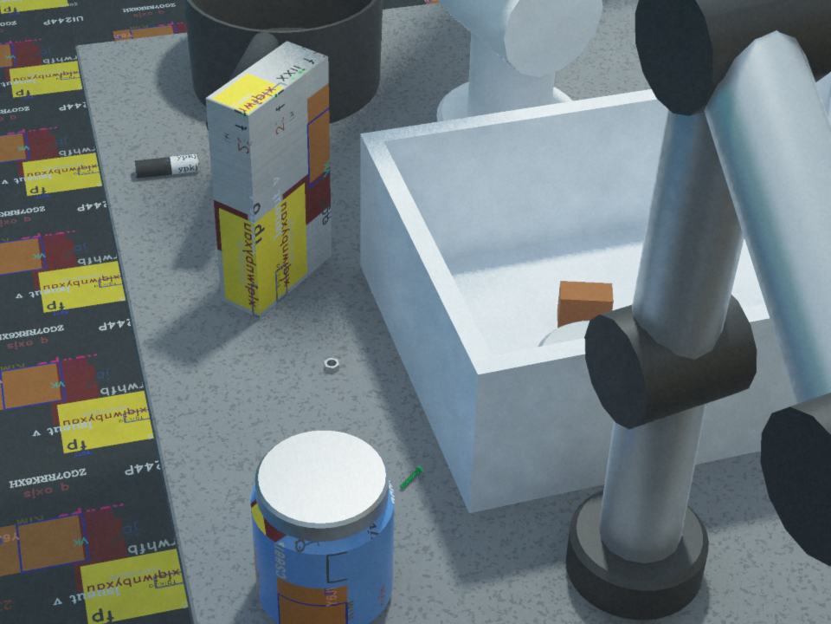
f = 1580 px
measured depth of the block at (582,301) (centimeters) = 112.3
more distant of the jar at (323,530) / the nut at (331,362) = nut
camera-to-box at (271,177) distance (centimeters) = 108.7
d(the box at (271,177), the jar at (323,530)) (centimeters) = 30.8
range the block at (582,301) to the nut at (331,362) (centimeters) = 18.3
point (544,223) z distance from camera (centimeters) = 120.6
